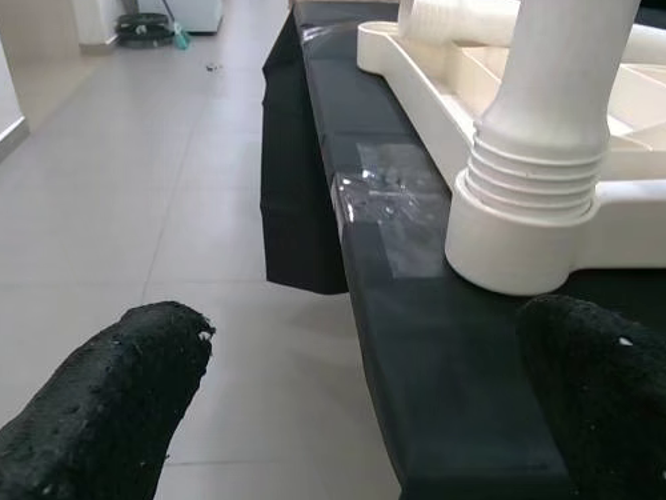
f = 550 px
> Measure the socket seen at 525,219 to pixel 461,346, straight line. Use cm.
5.6 cm.
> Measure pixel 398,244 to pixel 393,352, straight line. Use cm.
7.8 cm.
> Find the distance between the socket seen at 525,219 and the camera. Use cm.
21.6 cm.
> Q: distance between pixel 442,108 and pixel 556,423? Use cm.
26.8 cm.
